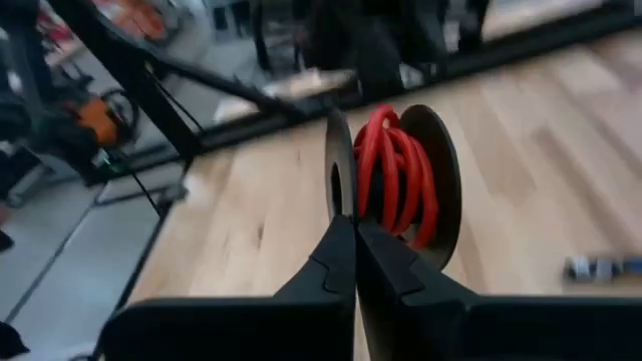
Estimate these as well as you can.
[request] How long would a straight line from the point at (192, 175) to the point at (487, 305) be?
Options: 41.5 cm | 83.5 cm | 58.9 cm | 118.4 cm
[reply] 58.9 cm
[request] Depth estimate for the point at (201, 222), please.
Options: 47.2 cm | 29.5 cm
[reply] 47.2 cm
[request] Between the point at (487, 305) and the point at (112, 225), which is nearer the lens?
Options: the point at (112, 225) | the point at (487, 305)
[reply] the point at (487, 305)
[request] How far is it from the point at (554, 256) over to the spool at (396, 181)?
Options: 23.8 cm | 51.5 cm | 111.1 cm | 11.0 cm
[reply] 23.8 cm
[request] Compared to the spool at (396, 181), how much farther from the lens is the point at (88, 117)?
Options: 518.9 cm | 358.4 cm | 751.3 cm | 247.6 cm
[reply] 247.6 cm
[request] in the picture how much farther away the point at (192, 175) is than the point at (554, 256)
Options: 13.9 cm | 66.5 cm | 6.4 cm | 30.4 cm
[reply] 30.4 cm
